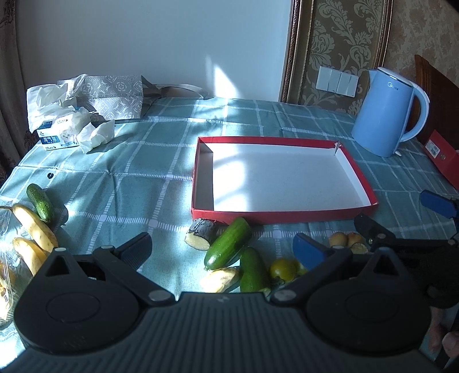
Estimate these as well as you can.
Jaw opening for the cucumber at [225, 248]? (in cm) roughly 3.1 cm
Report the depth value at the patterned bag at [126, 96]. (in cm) roughly 49.9 cm
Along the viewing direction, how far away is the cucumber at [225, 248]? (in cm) roughly 24.7 cm
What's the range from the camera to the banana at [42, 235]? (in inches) roughly 8.8 in
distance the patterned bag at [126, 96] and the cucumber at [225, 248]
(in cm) roughly 47.5 cm
